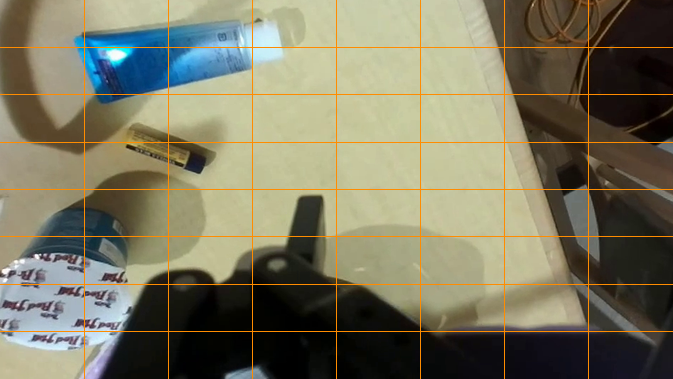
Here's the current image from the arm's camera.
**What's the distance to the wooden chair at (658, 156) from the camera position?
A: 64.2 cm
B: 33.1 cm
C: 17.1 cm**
A: 64.2 cm

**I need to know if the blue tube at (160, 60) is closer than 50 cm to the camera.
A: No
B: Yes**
B: Yes

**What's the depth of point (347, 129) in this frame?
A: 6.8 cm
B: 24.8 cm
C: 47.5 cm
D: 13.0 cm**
C: 47.5 cm

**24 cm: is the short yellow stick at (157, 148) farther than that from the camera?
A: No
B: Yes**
B: Yes

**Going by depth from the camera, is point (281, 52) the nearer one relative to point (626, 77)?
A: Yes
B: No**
A: Yes

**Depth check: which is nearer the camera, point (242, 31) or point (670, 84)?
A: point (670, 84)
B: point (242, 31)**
B: point (242, 31)

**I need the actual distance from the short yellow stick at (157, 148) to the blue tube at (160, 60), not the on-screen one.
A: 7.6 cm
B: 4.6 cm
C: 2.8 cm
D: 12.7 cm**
A: 7.6 cm

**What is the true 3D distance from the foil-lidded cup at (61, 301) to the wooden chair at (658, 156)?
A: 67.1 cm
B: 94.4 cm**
A: 67.1 cm

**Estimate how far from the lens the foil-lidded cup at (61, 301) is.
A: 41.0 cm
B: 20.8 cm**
A: 41.0 cm

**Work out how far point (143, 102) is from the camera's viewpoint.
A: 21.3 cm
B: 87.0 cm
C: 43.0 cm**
C: 43.0 cm

